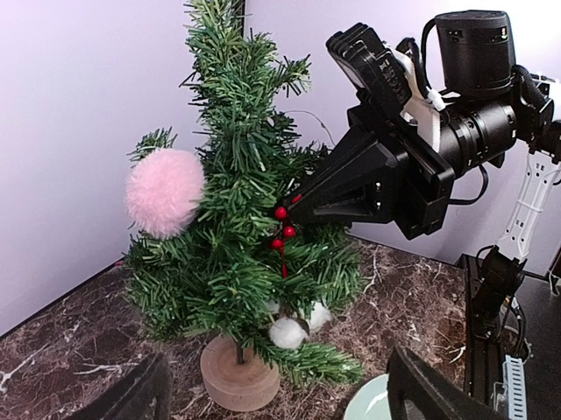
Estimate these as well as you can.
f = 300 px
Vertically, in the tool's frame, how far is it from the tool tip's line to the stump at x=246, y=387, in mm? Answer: 243 mm down
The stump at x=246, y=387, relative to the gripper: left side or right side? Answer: left
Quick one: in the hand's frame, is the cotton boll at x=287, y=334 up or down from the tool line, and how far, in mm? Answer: 110 mm down
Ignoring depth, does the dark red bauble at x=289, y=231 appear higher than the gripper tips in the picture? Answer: yes
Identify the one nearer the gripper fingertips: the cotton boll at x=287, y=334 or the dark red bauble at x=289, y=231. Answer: the dark red bauble
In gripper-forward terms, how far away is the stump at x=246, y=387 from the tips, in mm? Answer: approximately 147 mm
